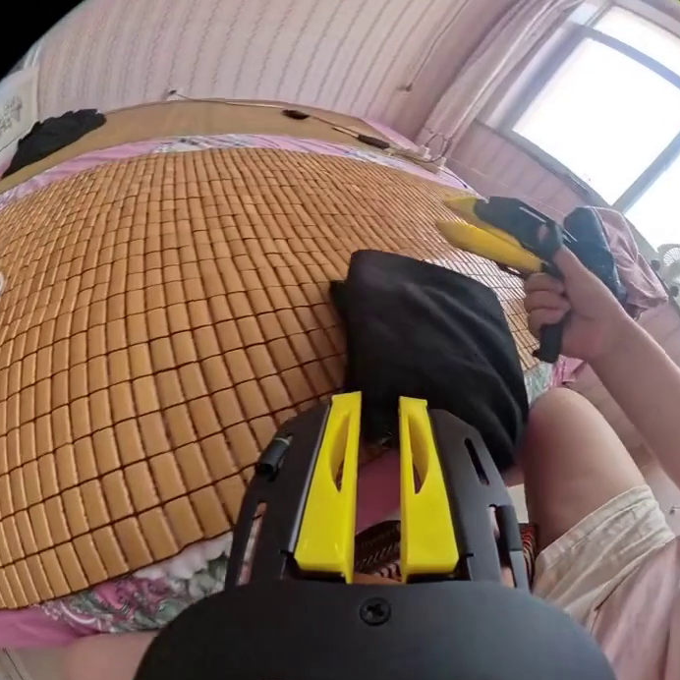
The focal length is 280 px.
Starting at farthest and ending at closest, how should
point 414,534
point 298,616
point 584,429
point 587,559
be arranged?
point 584,429
point 587,559
point 414,534
point 298,616

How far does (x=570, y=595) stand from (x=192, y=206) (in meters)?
0.807

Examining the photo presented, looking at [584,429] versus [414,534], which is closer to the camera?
[414,534]

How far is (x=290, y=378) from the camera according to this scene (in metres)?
0.305

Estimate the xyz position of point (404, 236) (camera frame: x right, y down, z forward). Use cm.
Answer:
(14.1, -24.5, 61.9)

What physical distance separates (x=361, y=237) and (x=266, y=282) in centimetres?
25.6

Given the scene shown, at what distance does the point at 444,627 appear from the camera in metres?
0.030

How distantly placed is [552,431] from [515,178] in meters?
1.979

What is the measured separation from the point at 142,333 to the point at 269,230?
0.936 ft

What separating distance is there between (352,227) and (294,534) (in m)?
0.589

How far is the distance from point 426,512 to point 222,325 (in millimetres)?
315

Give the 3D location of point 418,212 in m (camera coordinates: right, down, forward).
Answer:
(0.213, -0.380, 0.757)

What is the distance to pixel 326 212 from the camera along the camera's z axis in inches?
22.90

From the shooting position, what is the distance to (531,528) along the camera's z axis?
0.860 feet

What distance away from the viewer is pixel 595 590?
0.120 meters

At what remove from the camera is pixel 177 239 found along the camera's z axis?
0.404 m

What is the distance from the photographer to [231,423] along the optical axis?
255mm

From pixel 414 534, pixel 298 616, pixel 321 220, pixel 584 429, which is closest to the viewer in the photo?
pixel 298 616

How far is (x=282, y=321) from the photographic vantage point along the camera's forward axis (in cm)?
35.3

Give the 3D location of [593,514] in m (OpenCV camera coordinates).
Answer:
(0.306, 0.201, 0.195)

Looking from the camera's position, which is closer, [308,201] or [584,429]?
[584,429]

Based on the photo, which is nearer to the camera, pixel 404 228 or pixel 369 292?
pixel 369 292

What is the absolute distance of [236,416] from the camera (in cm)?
26.1
